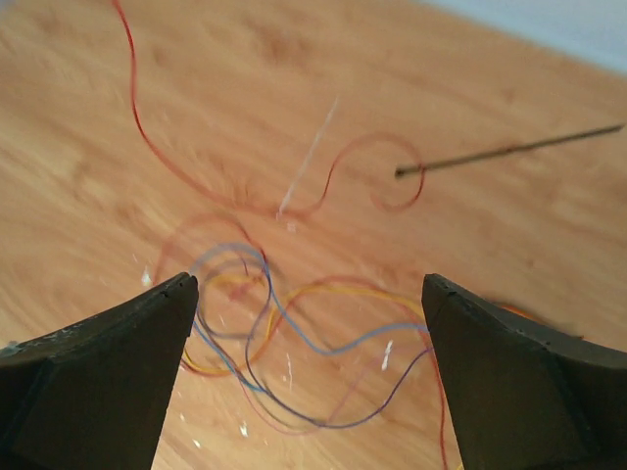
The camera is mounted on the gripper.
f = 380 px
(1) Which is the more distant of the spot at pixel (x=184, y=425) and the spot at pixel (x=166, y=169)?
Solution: The spot at pixel (x=166, y=169)
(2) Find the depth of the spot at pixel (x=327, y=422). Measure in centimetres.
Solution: 33.2 centimetres
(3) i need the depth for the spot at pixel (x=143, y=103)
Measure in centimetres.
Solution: 47.8 centimetres
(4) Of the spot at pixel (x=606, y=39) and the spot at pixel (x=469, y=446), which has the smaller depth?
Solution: The spot at pixel (x=469, y=446)
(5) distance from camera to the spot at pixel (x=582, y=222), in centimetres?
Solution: 37.4 centimetres
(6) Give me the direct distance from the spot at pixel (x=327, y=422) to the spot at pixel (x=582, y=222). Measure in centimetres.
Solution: 31.2 centimetres
